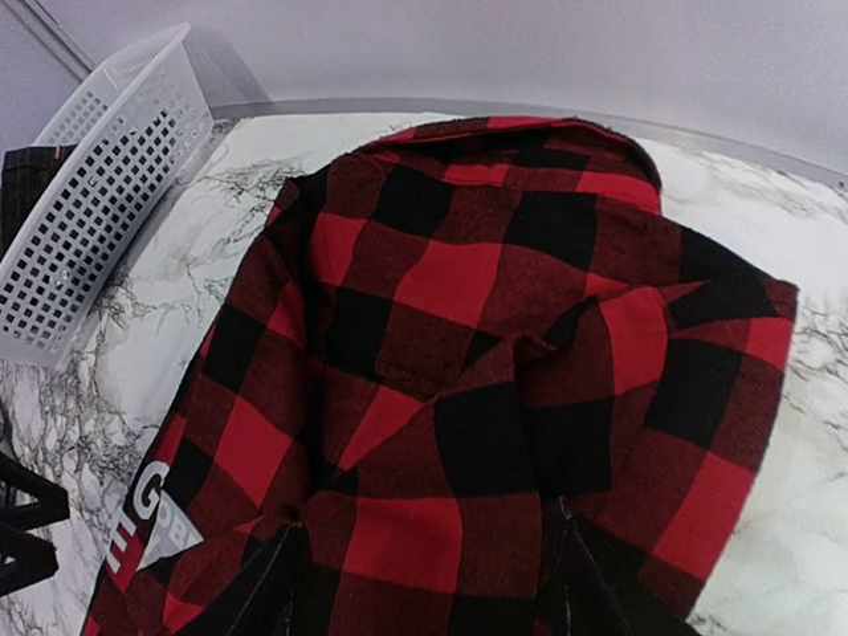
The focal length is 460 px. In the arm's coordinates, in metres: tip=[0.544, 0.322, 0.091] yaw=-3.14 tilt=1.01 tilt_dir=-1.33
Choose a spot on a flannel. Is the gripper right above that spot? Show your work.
Flannel: at (475, 292)
Where the gripper would land: (478, 545)
Gap right in the picture: about 0.005 m
Gap up in the picture: about 0.101 m
Picture right, in the arm's axes = (cos(yaw), sin(yaw)) = (cos(-3.14), sin(-3.14)) = (-1.000, -0.002)
Picture up, in the arm's axes = (-sin(yaw), cos(yaw)) = (0.002, -1.000)
Move = gap right * picture right + gap up * picture up = 0.005 * (-1.000, -0.002) + 0.101 * (0.002, -1.000) = (-0.005, -0.101) m
New position = tip + move = (0.544, 0.322) + (-0.005, -0.101) = (0.539, 0.221) m
Distance to move = sqrt((-0.005)^2 + (-0.101)^2) = 0.101 m
Lined up (within 0.02 m)? 0.101 >= 0.02, so no
